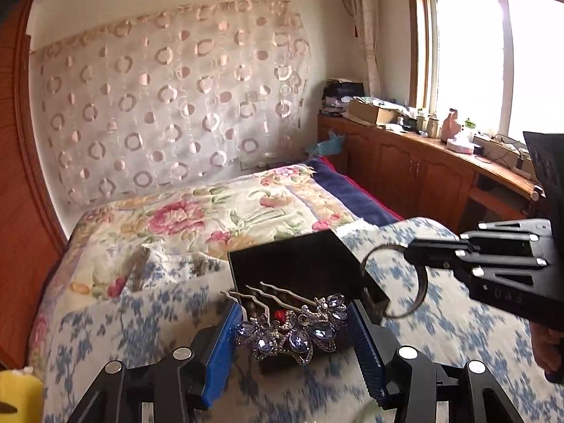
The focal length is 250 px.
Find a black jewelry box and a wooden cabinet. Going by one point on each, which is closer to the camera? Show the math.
Black jewelry box: at (296, 259), depth ≈ 29.7 cm
Wooden cabinet: at (411, 165), depth ≈ 136.1 cm
Depths: 29.7 < 136.1
Answer: black jewelry box
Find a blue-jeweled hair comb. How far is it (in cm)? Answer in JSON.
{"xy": [296, 332], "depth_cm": 11.4}
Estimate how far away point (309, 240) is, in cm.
29.4
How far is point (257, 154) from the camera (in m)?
2.01
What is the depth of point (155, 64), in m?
1.22
